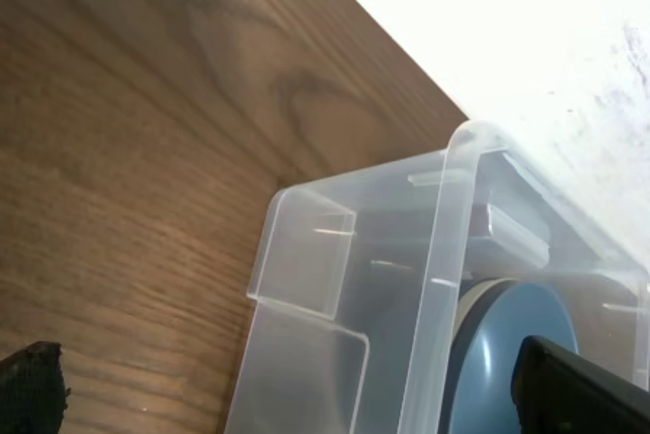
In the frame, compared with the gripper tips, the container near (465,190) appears higher.
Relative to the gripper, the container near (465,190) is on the right.
